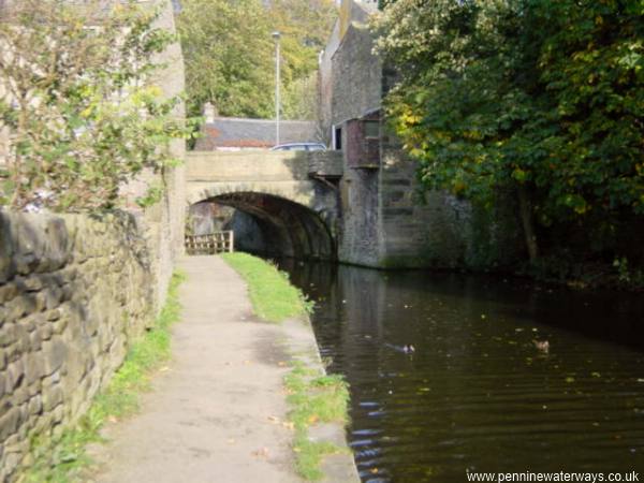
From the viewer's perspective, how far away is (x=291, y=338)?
8773 mm

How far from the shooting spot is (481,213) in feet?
69.1

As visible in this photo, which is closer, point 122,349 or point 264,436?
point 264,436

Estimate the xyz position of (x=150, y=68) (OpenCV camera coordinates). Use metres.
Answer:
(-2.04, -2.07, 8.96)

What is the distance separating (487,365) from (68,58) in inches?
234

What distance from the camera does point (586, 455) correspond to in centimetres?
599

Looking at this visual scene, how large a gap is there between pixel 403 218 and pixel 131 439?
60.9 ft

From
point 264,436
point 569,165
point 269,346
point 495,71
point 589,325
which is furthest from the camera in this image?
point 495,71

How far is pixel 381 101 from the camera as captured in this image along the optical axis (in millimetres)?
21797

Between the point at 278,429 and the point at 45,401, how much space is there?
5.40 feet

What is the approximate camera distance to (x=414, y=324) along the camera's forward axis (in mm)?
12281

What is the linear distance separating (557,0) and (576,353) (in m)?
7.29

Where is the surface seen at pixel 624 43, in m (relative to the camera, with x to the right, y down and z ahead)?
(5.04, -3.30, 12.53)

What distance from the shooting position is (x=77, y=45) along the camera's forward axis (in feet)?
26.0

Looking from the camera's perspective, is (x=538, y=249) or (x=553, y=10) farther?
(x=538, y=249)

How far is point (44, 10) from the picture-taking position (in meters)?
7.92

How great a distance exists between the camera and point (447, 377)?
28.1ft

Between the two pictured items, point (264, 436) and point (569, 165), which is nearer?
point (264, 436)

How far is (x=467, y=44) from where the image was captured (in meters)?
18.2

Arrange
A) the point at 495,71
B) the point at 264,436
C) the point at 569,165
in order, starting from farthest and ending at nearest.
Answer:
the point at 495,71 > the point at 569,165 > the point at 264,436

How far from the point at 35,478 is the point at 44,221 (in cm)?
145

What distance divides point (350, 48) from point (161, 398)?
21142 mm

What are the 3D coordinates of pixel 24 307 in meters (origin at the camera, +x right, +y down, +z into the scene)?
(-1.53, 0.34, 3.86)
